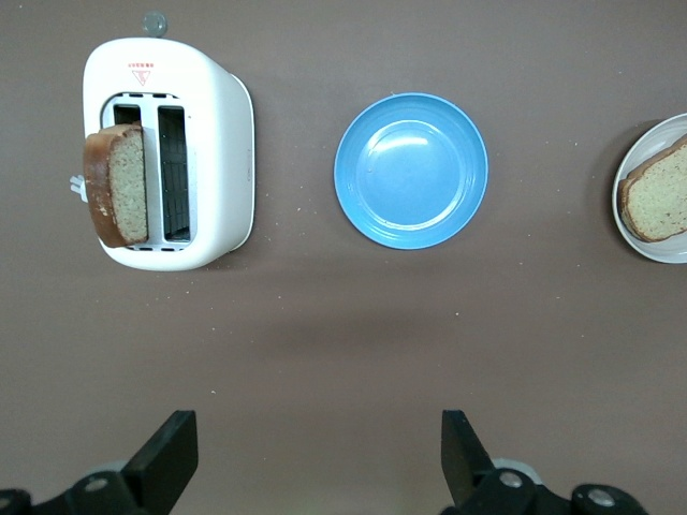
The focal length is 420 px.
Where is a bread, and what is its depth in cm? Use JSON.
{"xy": [113, 150], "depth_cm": 33.8}
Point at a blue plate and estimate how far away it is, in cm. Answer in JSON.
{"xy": [411, 165], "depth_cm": 54.8}
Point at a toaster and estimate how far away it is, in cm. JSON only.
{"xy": [161, 85], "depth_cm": 38.0}
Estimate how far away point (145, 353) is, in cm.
60.6
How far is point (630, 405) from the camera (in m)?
0.63
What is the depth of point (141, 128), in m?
0.39
